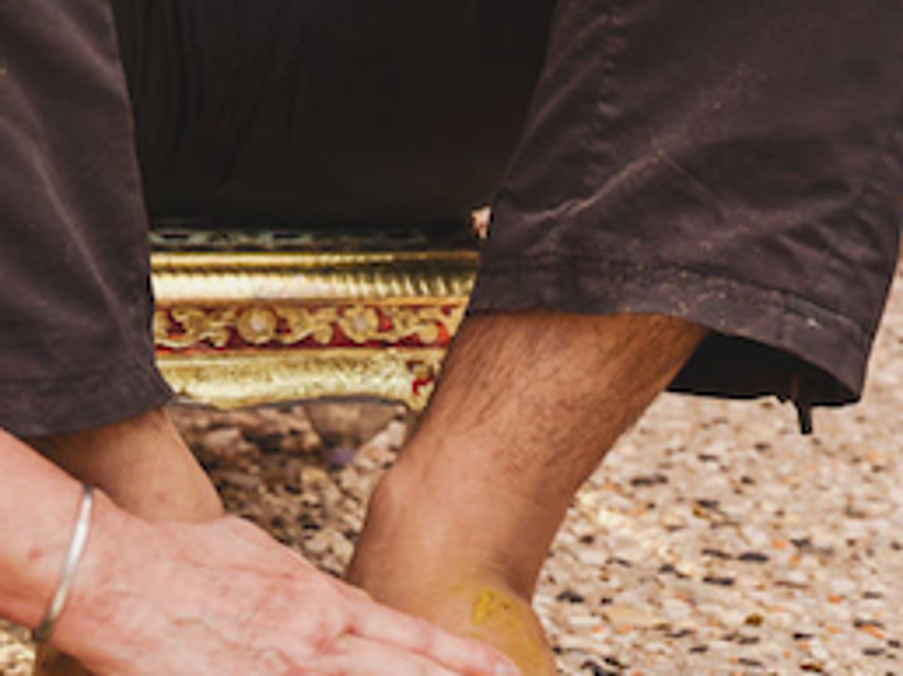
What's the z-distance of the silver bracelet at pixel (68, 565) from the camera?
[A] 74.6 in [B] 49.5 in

[B] 49.5 in

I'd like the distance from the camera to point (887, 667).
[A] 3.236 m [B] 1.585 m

[B] 1.585 m

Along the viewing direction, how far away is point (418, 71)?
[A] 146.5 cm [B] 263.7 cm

[A] 146.5 cm

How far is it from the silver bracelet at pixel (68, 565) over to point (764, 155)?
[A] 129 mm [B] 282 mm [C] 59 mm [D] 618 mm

[B] 282 mm

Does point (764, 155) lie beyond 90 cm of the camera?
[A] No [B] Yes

[B] Yes

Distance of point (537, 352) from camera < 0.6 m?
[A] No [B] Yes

[A] No

